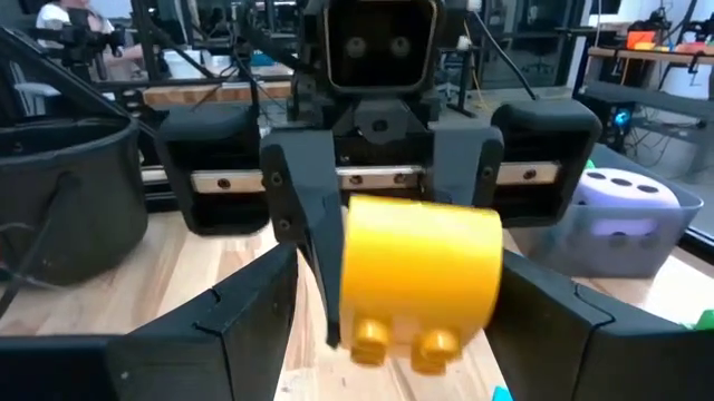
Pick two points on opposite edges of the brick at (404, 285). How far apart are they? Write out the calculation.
True size ~ 3.3 cm
Endpoints: (340, 279), (497, 295)
Apparent size = sqrt((497 - 340)**2 + (295 - 279)**2) = 158 px
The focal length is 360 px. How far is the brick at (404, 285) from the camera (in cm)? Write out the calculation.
Distance from the camera = focal length * true size / apparent size = 360 * 3.3 / 158 = 7.5 cm
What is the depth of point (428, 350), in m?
0.078
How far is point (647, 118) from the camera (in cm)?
293.8
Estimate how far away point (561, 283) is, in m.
0.075
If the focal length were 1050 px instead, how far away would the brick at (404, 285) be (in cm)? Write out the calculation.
Distance from the camera = focal length * true size / apparent size = 1050 * 3.3 / 158 = 21.9 cm
